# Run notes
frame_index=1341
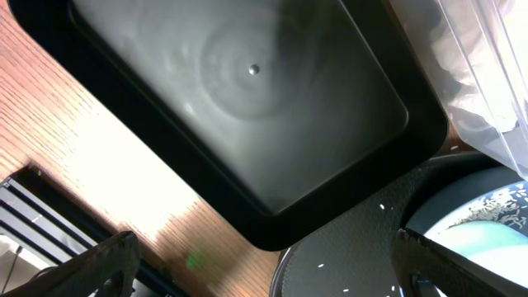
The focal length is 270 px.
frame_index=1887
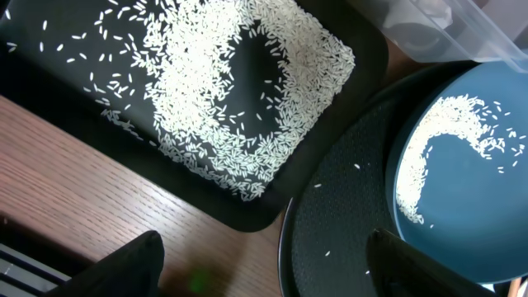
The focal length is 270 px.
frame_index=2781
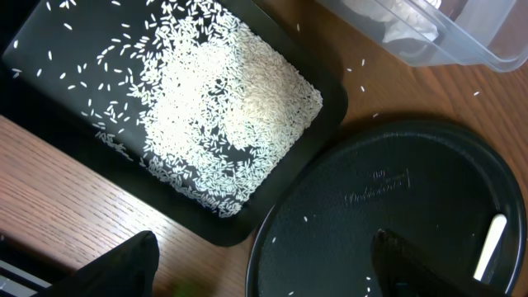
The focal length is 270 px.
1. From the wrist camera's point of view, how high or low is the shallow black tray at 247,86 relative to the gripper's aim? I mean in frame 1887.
Jog 1.8 cm up.
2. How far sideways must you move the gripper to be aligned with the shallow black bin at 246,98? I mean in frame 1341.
1.6 cm to the left to line up with the shallow black bin at 246,98.
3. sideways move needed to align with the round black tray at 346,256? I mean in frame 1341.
It comes to 9.0 cm to the right.
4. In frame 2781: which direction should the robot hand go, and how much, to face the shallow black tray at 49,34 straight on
Shift it 18.4 cm to the left and 6.0 cm up.
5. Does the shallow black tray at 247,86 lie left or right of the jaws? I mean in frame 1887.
Should be left.
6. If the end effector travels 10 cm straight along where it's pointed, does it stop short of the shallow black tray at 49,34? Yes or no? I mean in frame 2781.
yes
